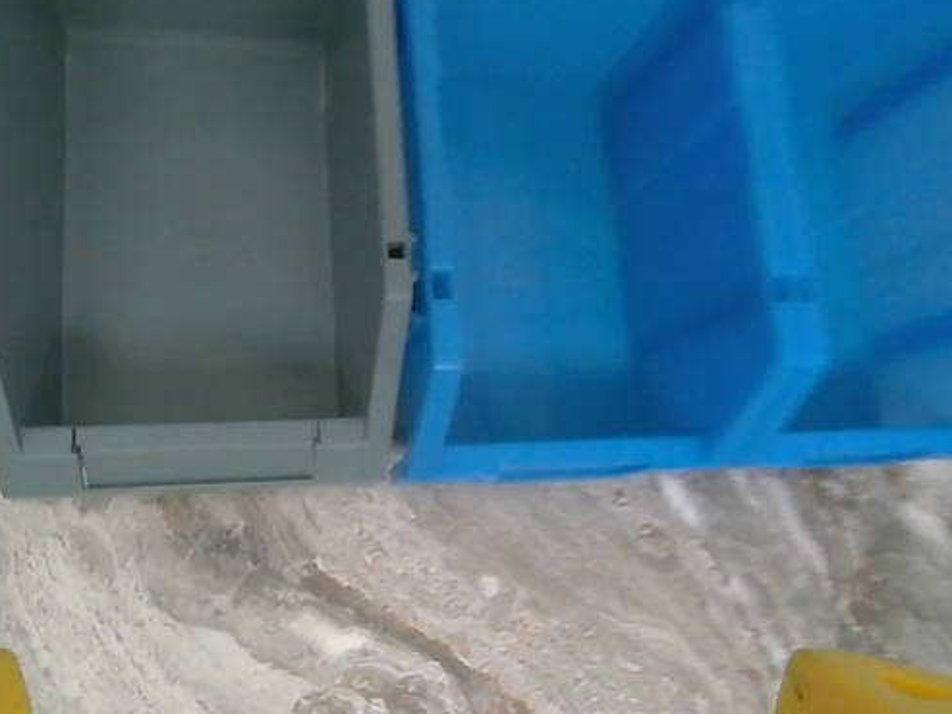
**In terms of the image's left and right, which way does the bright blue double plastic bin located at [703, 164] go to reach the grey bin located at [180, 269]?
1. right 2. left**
2. left

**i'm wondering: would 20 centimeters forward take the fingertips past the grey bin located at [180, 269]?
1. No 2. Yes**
1. No

